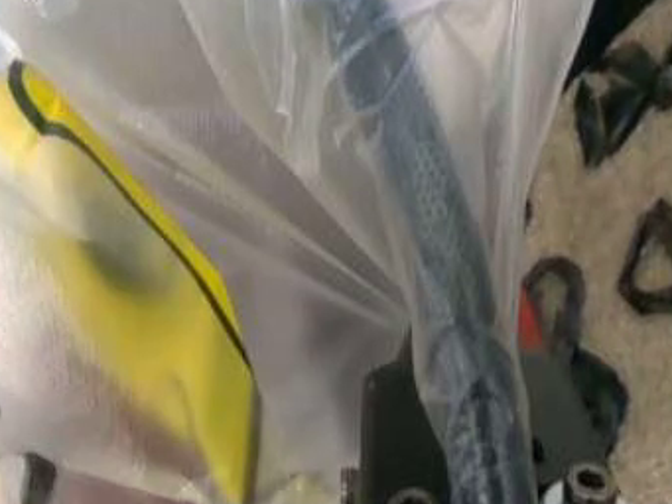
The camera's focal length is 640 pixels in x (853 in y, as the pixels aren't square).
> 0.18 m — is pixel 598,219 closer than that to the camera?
No.
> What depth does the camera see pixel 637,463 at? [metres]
0.377
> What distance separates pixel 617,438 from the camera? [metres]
0.388
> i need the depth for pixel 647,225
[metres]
0.414
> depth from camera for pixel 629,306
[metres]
0.408
